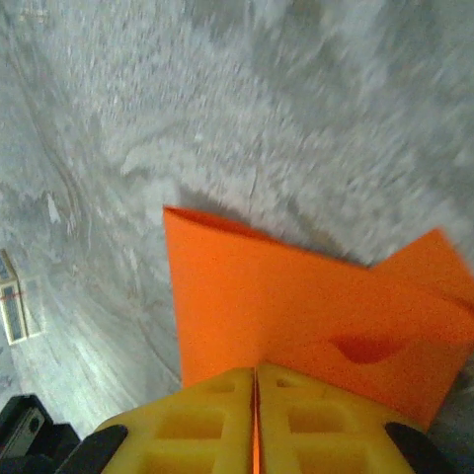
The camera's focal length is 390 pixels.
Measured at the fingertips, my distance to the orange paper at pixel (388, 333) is 4.0 centimetres.
